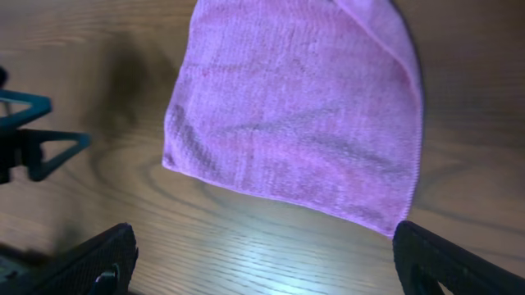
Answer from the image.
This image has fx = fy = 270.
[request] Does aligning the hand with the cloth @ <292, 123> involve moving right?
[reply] Yes.
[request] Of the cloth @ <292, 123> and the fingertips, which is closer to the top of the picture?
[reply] The cloth @ <292, 123>.
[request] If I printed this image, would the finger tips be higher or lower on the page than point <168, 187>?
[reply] Lower.
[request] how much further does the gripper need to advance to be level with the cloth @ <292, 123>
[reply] 0.210m.
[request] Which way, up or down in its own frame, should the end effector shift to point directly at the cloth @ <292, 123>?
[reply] Down.
